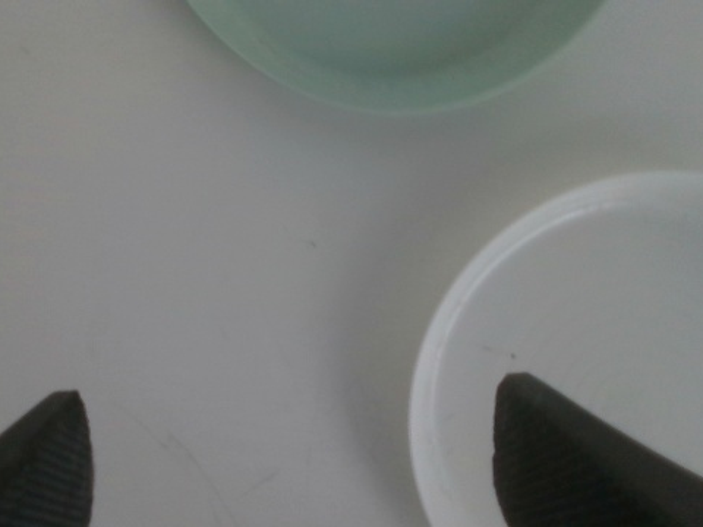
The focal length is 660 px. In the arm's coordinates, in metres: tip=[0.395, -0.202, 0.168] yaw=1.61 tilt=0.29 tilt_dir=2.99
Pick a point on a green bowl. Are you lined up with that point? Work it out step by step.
Green bowl: at (377, 56)
Going straight down, the gripper lands at: (270, 316)
Offset right in the image: about 0.045 m
Offset up in the image: about 0.100 m
Image right, in the arm's axes = (cos(yaw), sin(yaw)) = (cos(1.61), sin(1.61)) = (-0.039, 0.999)
Image up, in the arm's axes = (-sin(yaw), cos(yaw)) = (-0.999, -0.039)
Move = offset right * image right + offset up * image up = 0.045 * (-0.039, 0.999) + 0.100 * (-0.999, -0.039) = (-0.102, 0.041) m
New position = tip + move = (0.395, -0.202) + (-0.102, 0.041) = (0.293, -0.161) m
Distance to move = sqrt((-0.102)^2 + 0.041^2) = 0.110 m
Lined up (within 0.02 m)? 0.110 >= 0.02, so no
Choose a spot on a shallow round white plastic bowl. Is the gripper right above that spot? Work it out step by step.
Shallow round white plastic bowl: at (595, 302)
Going straight down, the gripper lands at: (270, 316)
Offset right in the image: about 0.119 m
Offset up in the image: about 0.004 m
Image right, in the arm's axes = (cos(yaw), sin(yaw)) = (cos(1.61), sin(1.61)) = (-0.039, 0.999)
Image up, in the arm's axes = (-sin(yaw), cos(yaw)) = (-0.999, -0.039)
Move = offset right * image right + offset up * image up = 0.119 * (-0.039, 0.999) + 0.004 * (-0.999, -0.039) = (-0.009, 0.119) m
New position = tip + move = (0.395, -0.202) + (-0.009, 0.119) = (0.386, -0.083) m
Distance to move = sqrt((-0.009)^2 + 0.119^2) = 0.119 m
Lined up (within 0.02 m)? 0.119 >= 0.02, so no
